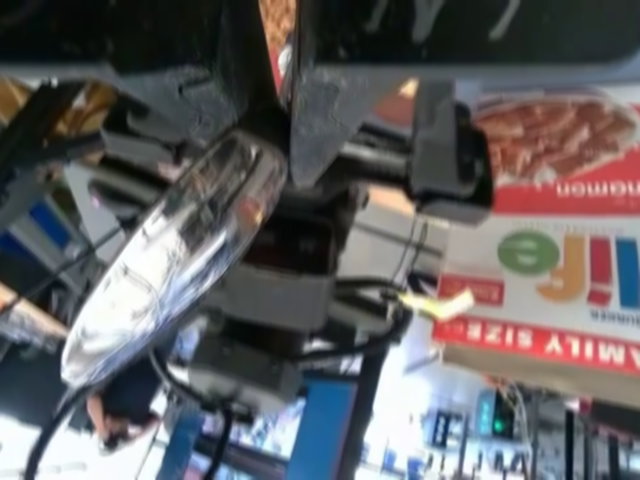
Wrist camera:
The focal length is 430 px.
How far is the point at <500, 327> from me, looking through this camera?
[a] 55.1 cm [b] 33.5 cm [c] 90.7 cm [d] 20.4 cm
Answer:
b
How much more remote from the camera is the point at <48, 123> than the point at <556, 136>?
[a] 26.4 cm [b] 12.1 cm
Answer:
b
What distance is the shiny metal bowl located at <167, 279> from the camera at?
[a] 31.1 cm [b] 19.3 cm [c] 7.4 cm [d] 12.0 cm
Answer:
c
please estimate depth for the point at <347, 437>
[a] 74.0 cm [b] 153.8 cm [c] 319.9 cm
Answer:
a
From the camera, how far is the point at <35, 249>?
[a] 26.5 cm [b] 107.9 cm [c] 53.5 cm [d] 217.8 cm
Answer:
d
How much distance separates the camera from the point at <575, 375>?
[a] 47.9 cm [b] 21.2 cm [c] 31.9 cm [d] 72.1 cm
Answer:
c
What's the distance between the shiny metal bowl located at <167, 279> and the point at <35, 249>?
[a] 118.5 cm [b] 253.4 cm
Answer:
b
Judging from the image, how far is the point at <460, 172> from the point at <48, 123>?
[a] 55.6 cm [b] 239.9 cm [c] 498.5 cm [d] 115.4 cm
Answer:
a
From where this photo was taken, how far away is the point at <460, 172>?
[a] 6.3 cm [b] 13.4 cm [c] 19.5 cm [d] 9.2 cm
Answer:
c
